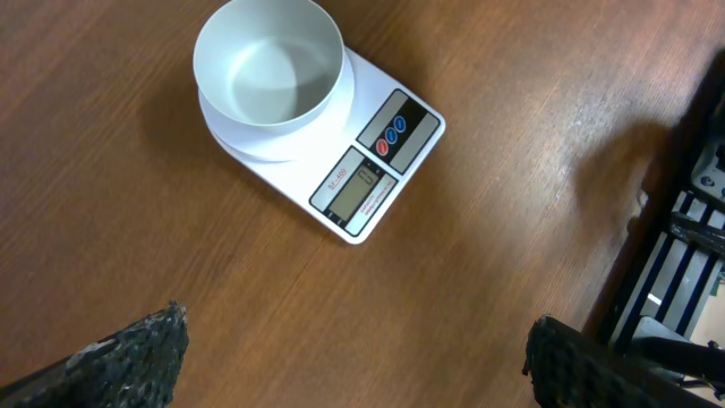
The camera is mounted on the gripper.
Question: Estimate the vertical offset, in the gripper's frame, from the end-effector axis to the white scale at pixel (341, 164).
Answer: It's 1.8 inches down.

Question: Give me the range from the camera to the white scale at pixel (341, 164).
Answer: 13.4 inches from the camera.

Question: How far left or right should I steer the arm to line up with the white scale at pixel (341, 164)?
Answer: 0.8 inches left, roughly.

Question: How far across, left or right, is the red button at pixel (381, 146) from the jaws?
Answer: Looks like 0.7 inches right.

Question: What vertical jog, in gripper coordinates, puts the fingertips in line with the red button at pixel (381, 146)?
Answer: You'd move 1.2 inches down.

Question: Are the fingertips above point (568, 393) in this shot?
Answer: Yes.

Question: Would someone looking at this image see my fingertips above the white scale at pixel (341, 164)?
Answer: No.

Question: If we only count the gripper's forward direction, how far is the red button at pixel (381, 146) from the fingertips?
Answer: Roughly 10.4 inches.

